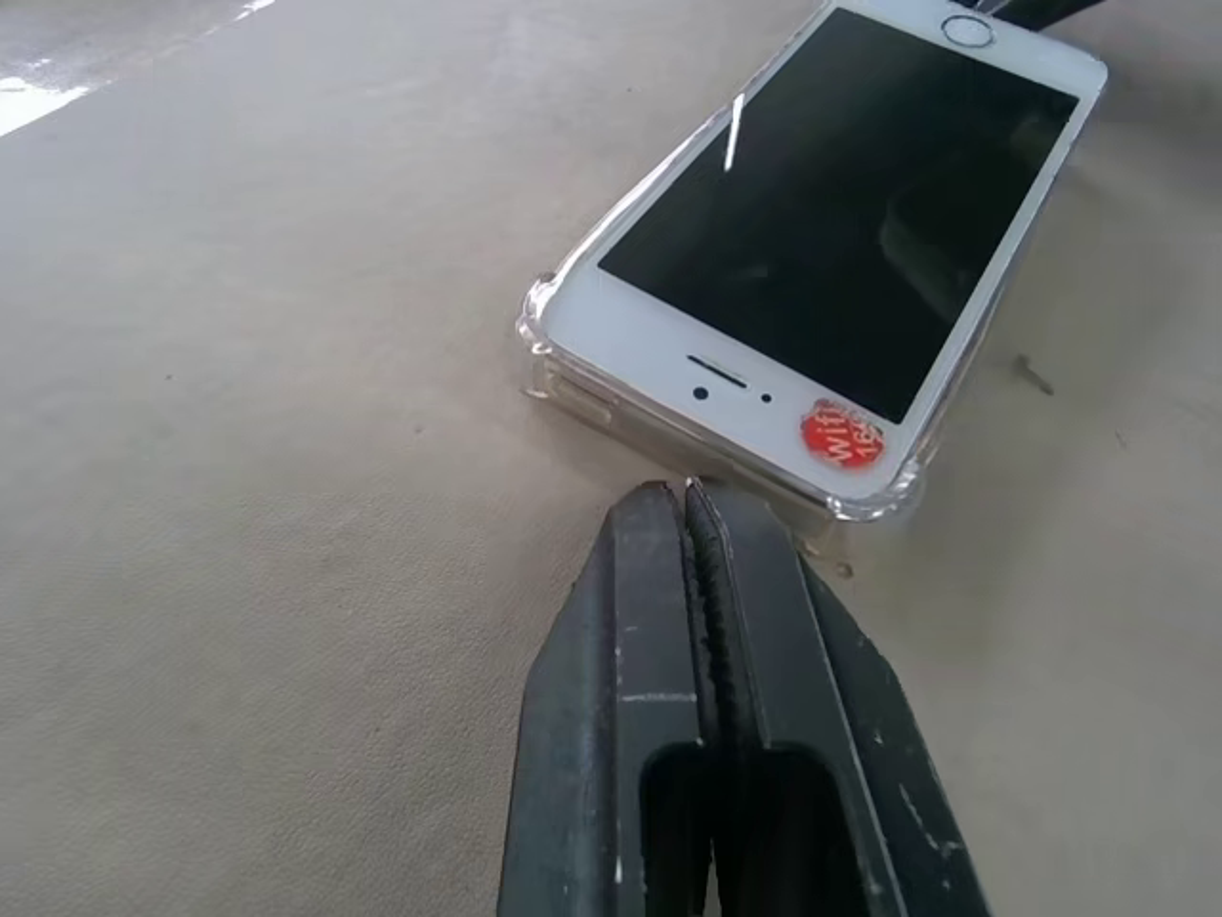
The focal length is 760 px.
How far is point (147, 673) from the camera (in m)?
0.087
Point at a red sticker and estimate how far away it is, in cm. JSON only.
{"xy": [837, 434], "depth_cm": 10.3}
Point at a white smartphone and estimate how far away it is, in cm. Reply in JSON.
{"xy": [791, 291], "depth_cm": 11.5}
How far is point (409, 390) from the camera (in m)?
0.112
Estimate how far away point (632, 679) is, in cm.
6.2
